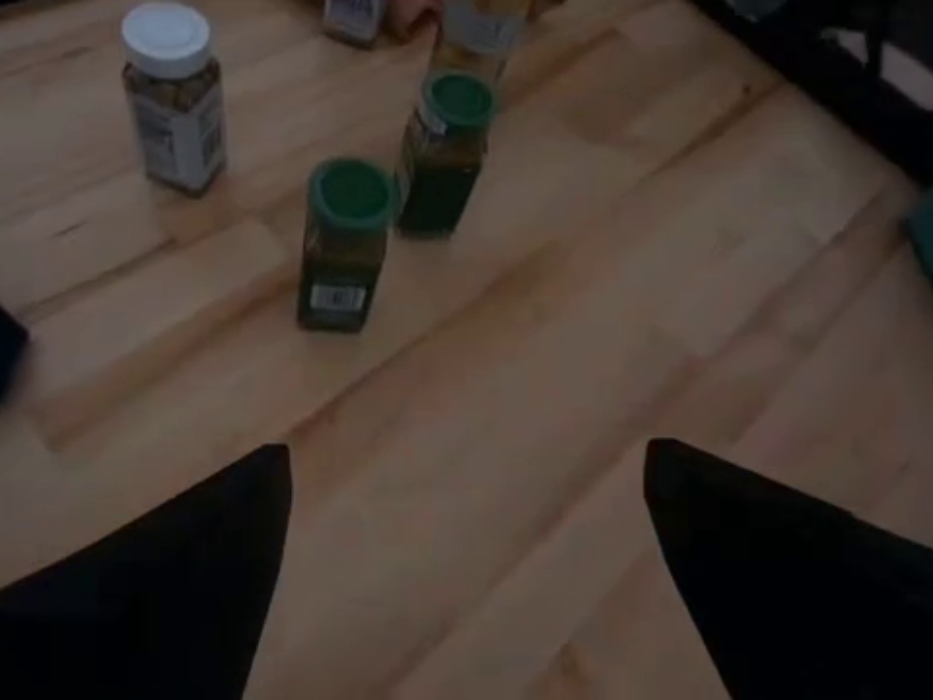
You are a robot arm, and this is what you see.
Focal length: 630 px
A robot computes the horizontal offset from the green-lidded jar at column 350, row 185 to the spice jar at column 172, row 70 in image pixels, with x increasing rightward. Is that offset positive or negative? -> Negative.
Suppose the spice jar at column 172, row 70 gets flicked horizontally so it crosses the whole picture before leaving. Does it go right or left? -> Right.
